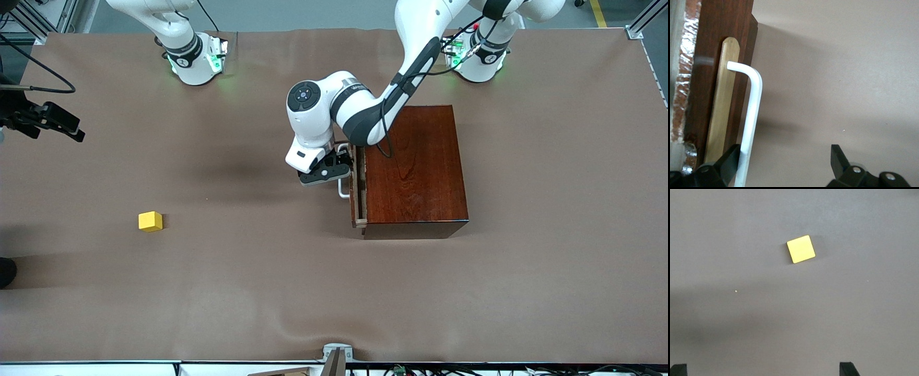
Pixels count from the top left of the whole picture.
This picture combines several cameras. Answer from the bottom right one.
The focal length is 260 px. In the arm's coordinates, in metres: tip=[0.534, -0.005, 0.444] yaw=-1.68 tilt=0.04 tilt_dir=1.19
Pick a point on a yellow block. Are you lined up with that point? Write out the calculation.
Yellow block: pixel (801, 249)
Spot straight below the gripper: (782, 279)
Error right in the picture ≈ 0.042 m
Error up in the picture ≈ 0.070 m
Picture right, in the arm's axes = (cos(yaw), sin(yaw)) = (cos(-1.68), sin(-1.68)) = (-0.109, -0.994)
Picture up, in the arm's axes = (-sin(yaw), cos(yaw)) = (0.994, -0.109)
Move = error right × picture right + error up × picture up = 0.042 × (-0.109, -0.994) + 0.070 × (0.994, -0.109) = (0.065, -0.049) m
Goal = tip + move = (0.534, -0.005) + (0.065, -0.049) = (0.599, -0.054) m
Distance to move = √(0.065² + (-0.049)²) = 0.081 m
Lined up (within 0.02 m)? 0.081 ≥ 0.02, so no
